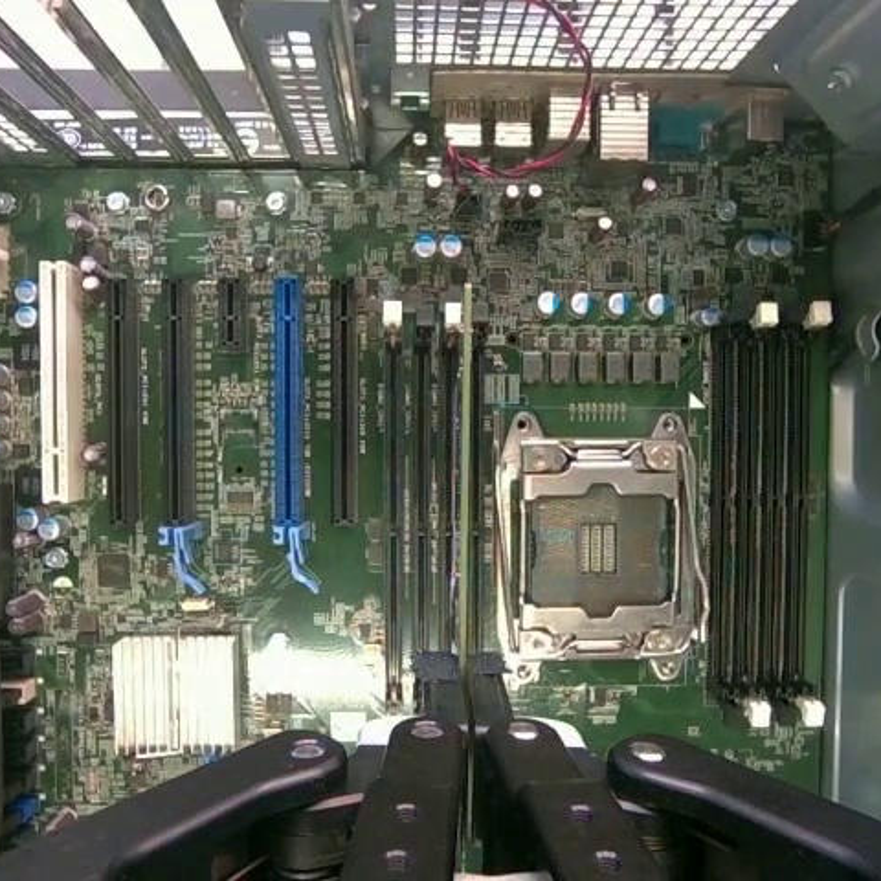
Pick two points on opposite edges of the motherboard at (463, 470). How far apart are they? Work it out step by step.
Physical span ≈ 31.0 cm
Edge pixels: (14, 484), (825, 459)
Span in the image = √((825 − 14)² + (484 − 459)²) = 811 px
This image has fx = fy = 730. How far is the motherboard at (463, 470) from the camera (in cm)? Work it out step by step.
Depth = focal length × physical span ÷ span in the image = 730 × 31.0 ÷ 811 = 27.9 cm
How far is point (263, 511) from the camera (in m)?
0.274
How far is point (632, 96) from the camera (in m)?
0.245
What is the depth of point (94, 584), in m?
0.273
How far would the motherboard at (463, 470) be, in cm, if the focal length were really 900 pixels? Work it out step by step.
Depth = focal length × physical span ÷ span in the image = 900 × 31.0 ÷ 811 = 34.4 cm
